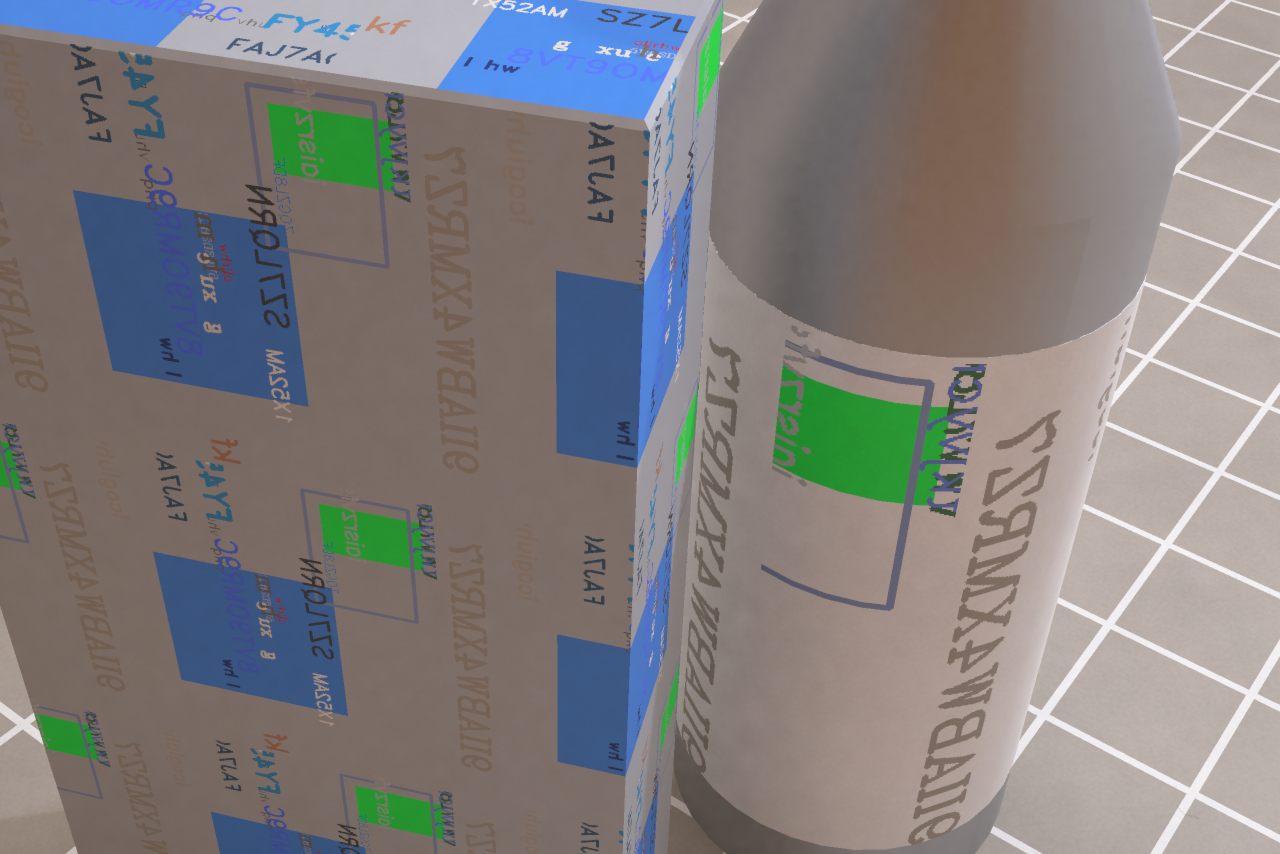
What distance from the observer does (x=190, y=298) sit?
18.7 cm

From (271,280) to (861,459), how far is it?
0.09 metres

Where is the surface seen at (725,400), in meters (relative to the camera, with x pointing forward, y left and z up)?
(0.248, -0.013, 0.004)

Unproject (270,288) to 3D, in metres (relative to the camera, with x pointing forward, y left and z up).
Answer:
(0.183, 0.041, 0.015)

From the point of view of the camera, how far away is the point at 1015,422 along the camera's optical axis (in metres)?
0.23

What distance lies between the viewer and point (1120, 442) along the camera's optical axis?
0.40 meters

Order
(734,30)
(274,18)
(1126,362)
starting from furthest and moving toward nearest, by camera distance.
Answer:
(734,30) > (1126,362) > (274,18)

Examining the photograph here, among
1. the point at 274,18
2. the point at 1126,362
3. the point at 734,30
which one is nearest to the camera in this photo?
the point at 274,18

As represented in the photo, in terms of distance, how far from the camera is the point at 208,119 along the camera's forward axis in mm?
171

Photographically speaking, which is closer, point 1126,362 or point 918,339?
point 918,339

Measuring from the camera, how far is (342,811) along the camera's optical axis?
0.24 metres

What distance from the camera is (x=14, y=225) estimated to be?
0.612 ft

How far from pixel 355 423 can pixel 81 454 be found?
0.04 metres

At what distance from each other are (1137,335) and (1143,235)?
22.4cm

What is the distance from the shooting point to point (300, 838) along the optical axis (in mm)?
251

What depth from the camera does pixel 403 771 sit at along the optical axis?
23.4cm

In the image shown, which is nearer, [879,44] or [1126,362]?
[879,44]

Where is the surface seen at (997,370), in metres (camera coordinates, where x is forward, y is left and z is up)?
(0.223, -0.048, 0.008)

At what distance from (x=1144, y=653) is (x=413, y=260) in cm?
22.8

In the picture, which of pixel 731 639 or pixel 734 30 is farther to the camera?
pixel 734 30

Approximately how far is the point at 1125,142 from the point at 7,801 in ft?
0.77

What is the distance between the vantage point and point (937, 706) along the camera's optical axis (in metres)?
0.27

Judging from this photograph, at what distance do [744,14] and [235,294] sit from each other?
422mm
